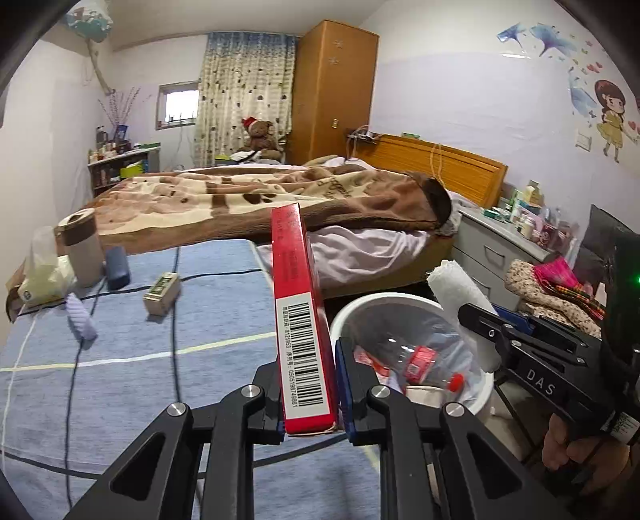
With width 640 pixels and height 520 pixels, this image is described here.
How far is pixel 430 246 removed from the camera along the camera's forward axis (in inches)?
34.09

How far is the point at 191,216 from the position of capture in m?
0.741

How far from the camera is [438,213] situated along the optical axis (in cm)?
83.9

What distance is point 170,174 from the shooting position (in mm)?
1281

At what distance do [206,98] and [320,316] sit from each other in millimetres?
2764

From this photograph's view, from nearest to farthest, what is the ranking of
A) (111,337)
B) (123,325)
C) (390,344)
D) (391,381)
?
1. (111,337)
2. (123,325)
3. (391,381)
4. (390,344)

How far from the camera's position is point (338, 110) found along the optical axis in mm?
1748

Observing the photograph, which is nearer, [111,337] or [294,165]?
[111,337]

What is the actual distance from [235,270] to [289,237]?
32.2 centimetres

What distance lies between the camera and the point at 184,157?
2106 millimetres

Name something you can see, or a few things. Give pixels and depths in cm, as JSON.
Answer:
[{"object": "blue checked bedspread", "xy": [119, 379], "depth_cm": 19.9}, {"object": "barcode label", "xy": [300, 320], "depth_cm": 9.1}]

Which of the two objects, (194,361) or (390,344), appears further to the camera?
(390,344)

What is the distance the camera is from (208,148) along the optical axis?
212.3 cm

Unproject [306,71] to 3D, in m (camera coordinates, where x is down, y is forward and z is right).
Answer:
(-1.976, 1.689, -0.106)

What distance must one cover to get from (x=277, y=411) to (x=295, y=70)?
2.940 metres

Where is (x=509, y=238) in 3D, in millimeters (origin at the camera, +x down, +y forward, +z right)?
(-145, 639, 650)

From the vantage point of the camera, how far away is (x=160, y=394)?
203mm

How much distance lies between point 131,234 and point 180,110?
225.6 cm
